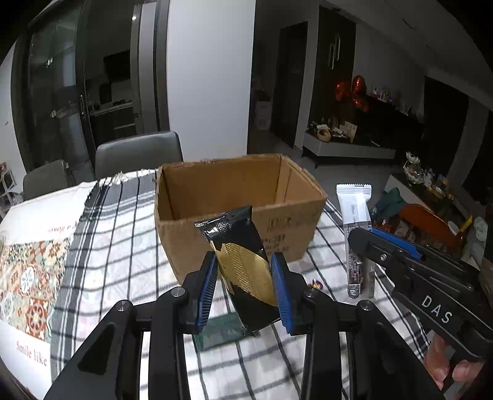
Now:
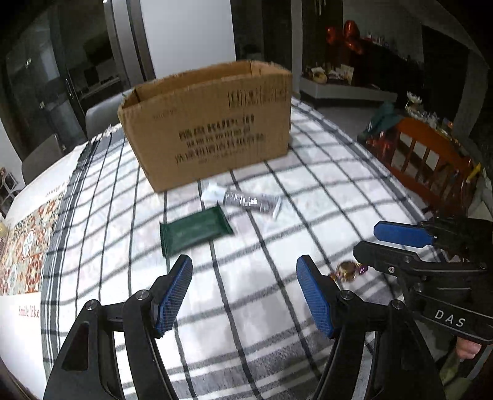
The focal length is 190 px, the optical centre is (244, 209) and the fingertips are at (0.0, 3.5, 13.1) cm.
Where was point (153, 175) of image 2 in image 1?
[180, 272]
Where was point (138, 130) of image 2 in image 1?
[176, 242]
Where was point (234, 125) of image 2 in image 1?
[267, 242]
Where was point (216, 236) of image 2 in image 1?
[241, 338]
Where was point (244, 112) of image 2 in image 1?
[278, 233]
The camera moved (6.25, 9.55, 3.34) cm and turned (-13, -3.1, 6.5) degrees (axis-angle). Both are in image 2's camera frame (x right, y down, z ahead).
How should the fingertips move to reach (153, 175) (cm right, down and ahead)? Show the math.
In image 1: (180, 272)
Lens distortion: too large to triangulate
Depth by eye ≈ 25.2 cm
Right of the camera ≈ -13.3 cm
Down from the camera ≈ -5.0 cm
Offset = (right, down, depth) − fingertips = (-13.3, -5.0, 25.2) − (0.0, 3.5, 13.1) = (-13.3, -8.5, 12.1) cm
Is that point where the fingertips would close? no
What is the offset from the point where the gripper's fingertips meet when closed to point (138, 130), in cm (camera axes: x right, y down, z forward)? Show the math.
In image 1: (176, 242)
Lens distortion: too large to triangulate
Depth by eye ≈ 19.2 cm
Right of the camera ≈ -13.0 cm
Down from the camera ≈ -9.7 cm
Offset = (right, down, depth) − fingertips = (-13.0, -9.7, 19.2) − (0.0, 3.5, 13.1) = (-13.0, -13.2, 6.1) cm
Is that point where the fingertips would close? no
